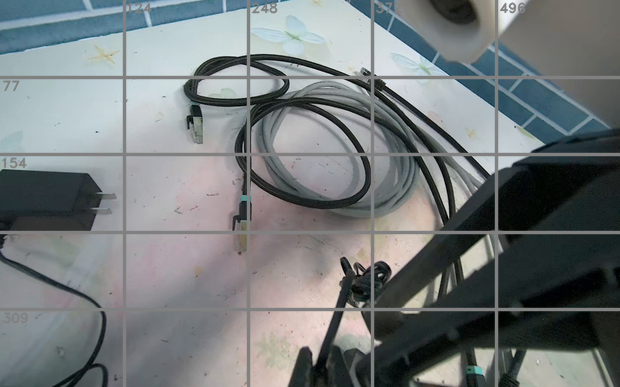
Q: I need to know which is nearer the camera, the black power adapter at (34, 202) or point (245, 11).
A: The black power adapter at (34, 202)
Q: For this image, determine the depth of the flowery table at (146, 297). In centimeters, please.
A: 17.6cm
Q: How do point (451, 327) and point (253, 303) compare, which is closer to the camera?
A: Point (451, 327)
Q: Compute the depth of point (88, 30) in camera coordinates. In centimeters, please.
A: 33.5cm
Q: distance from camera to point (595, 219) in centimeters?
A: 4.7cm
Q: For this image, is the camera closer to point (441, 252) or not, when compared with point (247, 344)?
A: Yep
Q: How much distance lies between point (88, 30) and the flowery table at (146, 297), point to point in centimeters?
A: 34.1cm
